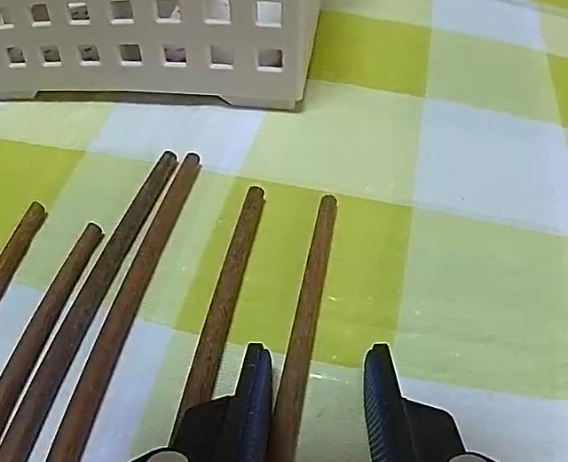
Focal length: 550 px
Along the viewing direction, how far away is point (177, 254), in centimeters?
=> The depth is 15.7cm.
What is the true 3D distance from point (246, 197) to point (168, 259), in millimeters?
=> I'd say 30mm.
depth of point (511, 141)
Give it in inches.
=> It's about 7.4in away.
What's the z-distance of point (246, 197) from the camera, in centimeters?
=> Roughly 16.6cm from the viewpoint.
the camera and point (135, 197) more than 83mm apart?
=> Yes.
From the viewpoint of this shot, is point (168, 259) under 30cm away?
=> Yes.
